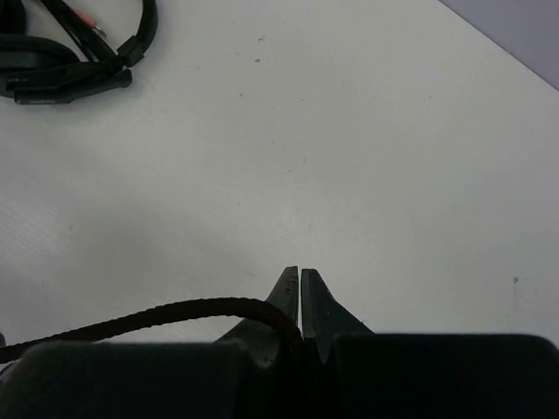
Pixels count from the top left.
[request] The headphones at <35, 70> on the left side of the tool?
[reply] Yep
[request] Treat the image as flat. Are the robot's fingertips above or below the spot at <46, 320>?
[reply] Above
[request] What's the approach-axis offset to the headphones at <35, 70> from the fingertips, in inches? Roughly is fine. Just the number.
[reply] 11
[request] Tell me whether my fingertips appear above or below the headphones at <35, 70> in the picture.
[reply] Below
